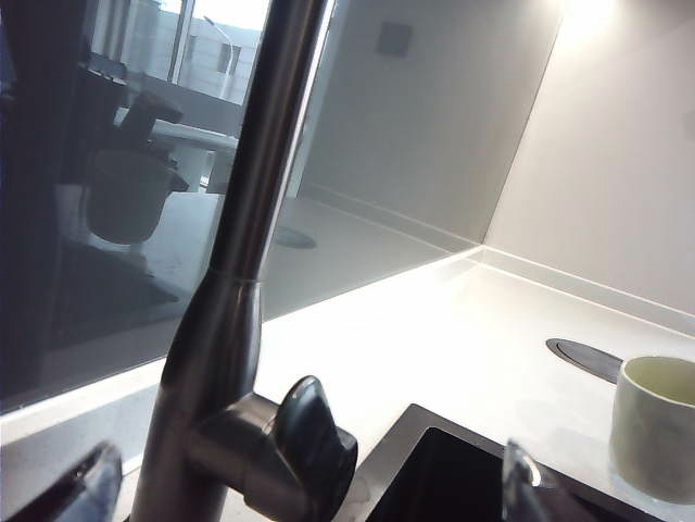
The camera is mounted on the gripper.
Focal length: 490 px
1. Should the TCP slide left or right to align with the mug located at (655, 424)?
right
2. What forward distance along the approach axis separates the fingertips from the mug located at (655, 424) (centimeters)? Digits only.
21.8
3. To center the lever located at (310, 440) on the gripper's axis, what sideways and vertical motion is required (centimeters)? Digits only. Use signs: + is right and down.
[-0.6, 4.6]
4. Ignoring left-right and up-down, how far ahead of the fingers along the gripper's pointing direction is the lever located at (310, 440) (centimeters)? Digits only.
4.4
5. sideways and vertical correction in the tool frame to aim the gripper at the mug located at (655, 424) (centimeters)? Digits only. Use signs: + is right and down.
[24.3, 22.2]
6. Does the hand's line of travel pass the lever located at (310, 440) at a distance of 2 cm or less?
No
